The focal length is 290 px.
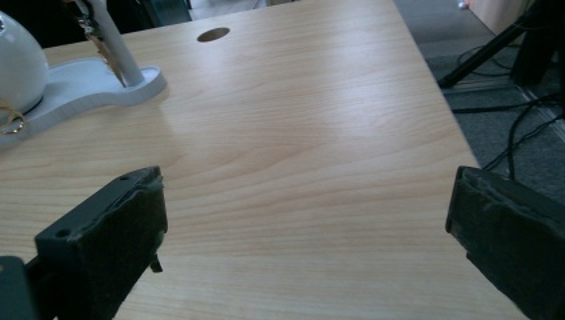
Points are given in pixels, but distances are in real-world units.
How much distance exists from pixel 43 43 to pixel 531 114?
200.6 cm

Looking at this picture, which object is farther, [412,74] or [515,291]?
[412,74]

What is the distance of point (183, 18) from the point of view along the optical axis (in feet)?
6.16

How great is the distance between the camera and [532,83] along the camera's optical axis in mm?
1159

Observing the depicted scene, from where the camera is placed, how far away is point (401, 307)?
123 mm

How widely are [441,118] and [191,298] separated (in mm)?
194

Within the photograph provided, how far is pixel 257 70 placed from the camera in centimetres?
31.0

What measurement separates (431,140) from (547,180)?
3.189 ft

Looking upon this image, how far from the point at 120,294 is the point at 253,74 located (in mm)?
269

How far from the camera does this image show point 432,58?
1.47 m

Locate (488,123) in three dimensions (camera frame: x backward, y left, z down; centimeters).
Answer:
(-107.4, -77.2, -13.6)

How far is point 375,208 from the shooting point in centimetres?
16.0

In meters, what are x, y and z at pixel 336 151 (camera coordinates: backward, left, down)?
(-0.199, -0.037, -0.006)

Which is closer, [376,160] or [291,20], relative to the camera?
[376,160]

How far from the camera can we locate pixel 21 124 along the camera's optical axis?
30.3 cm

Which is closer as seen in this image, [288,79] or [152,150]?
[152,150]

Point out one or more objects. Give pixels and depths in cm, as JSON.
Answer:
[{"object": "white dome", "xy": [19, 63], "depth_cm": 28.8}]

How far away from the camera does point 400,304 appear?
124mm
